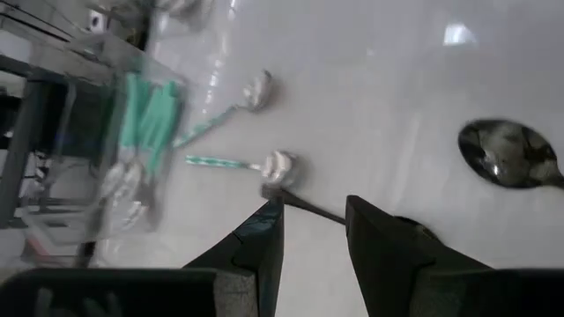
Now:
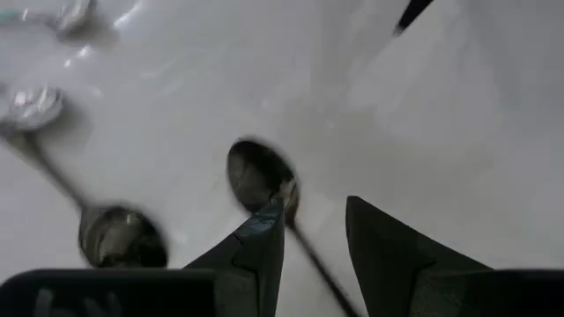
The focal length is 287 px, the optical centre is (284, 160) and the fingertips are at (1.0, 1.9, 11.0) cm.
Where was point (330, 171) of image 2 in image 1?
out of view
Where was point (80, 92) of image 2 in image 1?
[294, 144]
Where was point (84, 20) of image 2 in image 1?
[268, 91]
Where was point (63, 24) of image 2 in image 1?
[255, 102]
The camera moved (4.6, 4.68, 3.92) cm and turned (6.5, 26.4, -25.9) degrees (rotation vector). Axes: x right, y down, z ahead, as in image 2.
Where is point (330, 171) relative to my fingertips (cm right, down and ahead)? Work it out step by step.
Match in image 1: out of view, so can't triangulate
Estimated depth ~ 19.0 cm
Right of the camera = (x - centre x) * depth / focal length = (330 - 284) * 19.0 / 287 = 3.0 cm
Down from the camera = (y - centre y) * depth / focal length = (171 - 160) * 19.0 / 287 = 0.7 cm
From the fingertips = (right, down, depth) - fingertips = (3.0, 0.7, 19.0) - (1.0, 1.9, 11.0) = (2.0, -1.2, 8.0) cm
Would closing now pinch that exact spot? no
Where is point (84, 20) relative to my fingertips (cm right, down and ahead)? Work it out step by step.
Match in image 1: (268, 91)
Lens distortion: small
Without the rotation = (268, 91) rotated by (-6.5, -26.4, 25.9) degrees = (158, 87)
Shift in x = 158 - 84 = 74 px
Pixels from centre = 158 - 284 = -126 px
Depth = (focal length * move right - pixels from centre * move ahead) / shift = (287 * 4.6 - (-126) * 3.92) / 74 = (1320.2 - (-493.92)) / 74 = 1814.12 / 74 = 24.5 cm
Right of the camera ~ -17.4 cm
Down from the camera ~ -12.2 cm
From the fingertips = (right, down, depth) - fingertips = (-17.4, -12.2, 24.5) - (1.0, 1.9, 11.0) = (-18.4, -14.1, 13.5) cm
Would closing now pinch that exact spot? no
